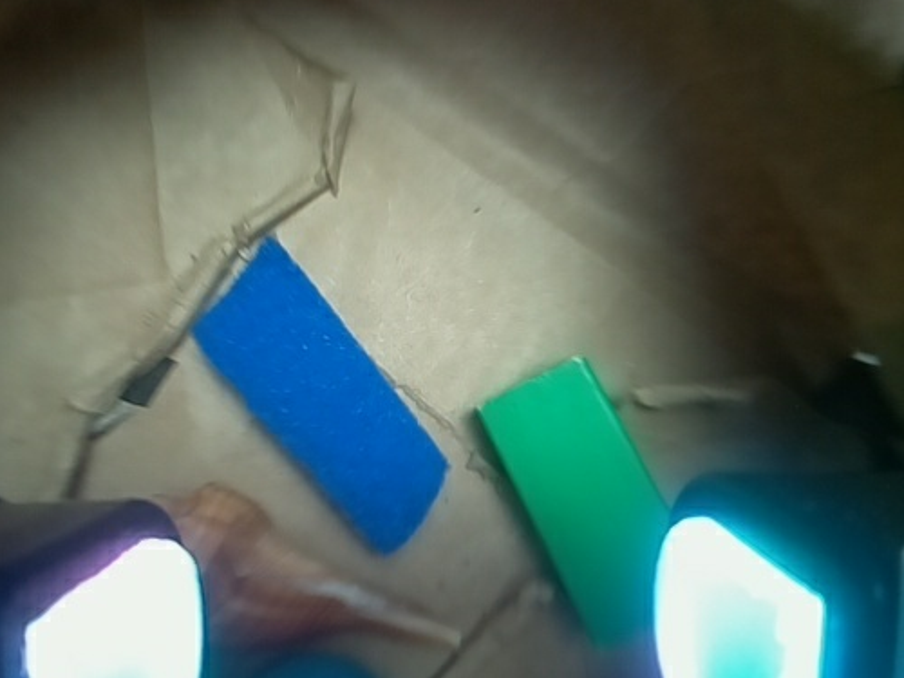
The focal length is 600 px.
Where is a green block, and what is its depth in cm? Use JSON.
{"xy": [577, 483], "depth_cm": 14.1}
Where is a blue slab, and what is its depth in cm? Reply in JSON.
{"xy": [322, 393], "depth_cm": 13.6}
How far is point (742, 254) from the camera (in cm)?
16.4
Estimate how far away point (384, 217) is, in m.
0.164
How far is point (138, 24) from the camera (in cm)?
16.5
